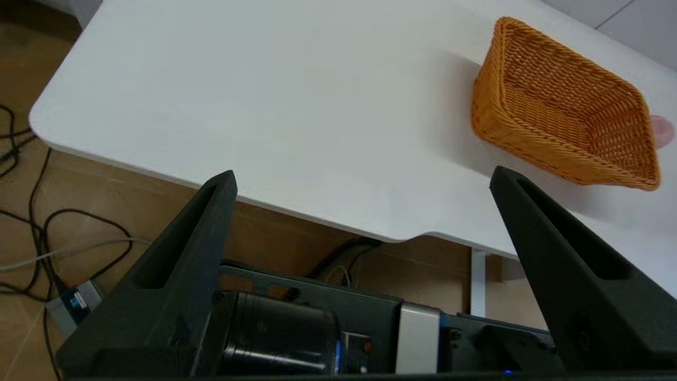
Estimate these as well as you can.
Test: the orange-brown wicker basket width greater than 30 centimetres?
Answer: no
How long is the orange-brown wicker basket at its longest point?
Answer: roughly 28.9 centimetres
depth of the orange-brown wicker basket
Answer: roughly 57.1 centimetres
